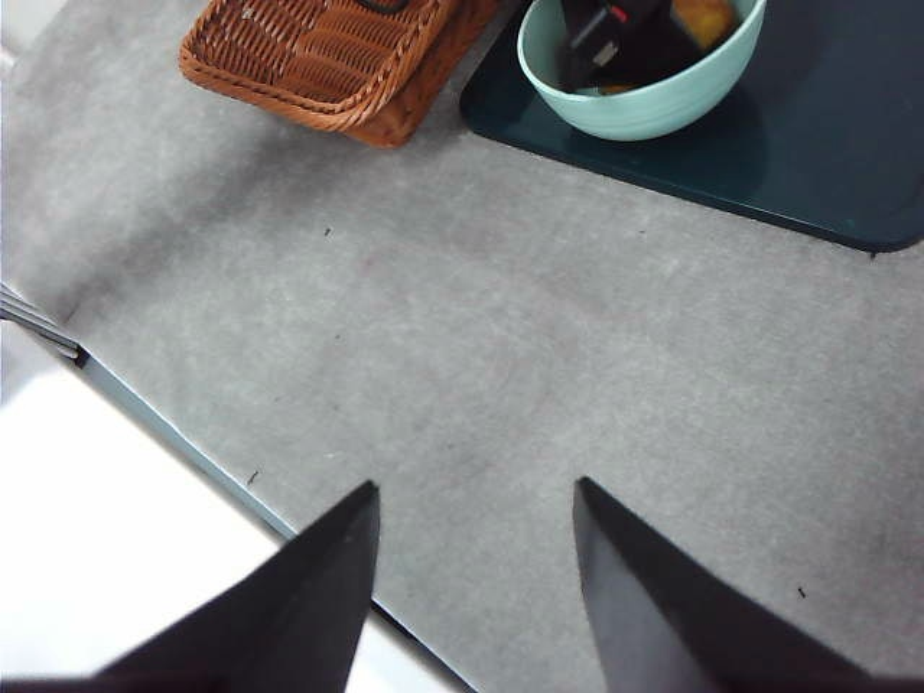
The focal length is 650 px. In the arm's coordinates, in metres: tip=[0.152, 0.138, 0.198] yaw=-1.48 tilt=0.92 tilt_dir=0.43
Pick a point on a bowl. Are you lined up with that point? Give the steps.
Bowl: at (650, 101)
Spot straight below the gripper: (643, 601)
Error right in the image: about 0.037 m
Error up in the image: about 0.195 m
Image right, in the arm's axes = (cos(yaw), sin(yaw)) = (cos(-1.48), sin(-1.48)) = (0.091, -0.996)
Image up, in the arm's axes = (-sin(yaw), cos(yaw)) = (0.996, 0.091)
Move = error right * image right + error up * image up = 0.037 * (0.091, -0.996) + 0.195 * (0.996, 0.091) = (0.198, -0.019) m
Target = tip + move = (0.152, 0.138) + (0.198, -0.019) = (0.350, 0.119) m
Distance to move = sqrt(0.198^2 + (-0.019)^2) = 0.199 m
Lined up (within 0.02 m)? 0.199 >= 0.02, so no
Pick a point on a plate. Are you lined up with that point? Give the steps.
Plate: at (809, 160)
Spot straight below the gripper: (643, 601)
Error right in the image: about 0.102 m
Error up in the image: about 0.195 m
Image right, in the arm's axes = (cos(yaw), sin(yaw)) = (cos(-1.48), sin(-1.48)) = (0.091, -0.996)
Image up, in the arm's axes = (-sin(yaw), cos(yaw)) = (0.996, 0.091)
Move = error right * image right + error up * image up = 0.102 * (0.091, -0.996) + 0.195 * (0.996, 0.091) = (0.204, -0.084) m
Target = tip + move = (0.152, 0.138) + (0.204, -0.084) = (0.356, 0.054) m
Distance to move = sqrt(0.204^2 + (-0.084)^2) = 0.221 m
Lined up (within 0.02 m)? 0.221 >= 0.02, so no
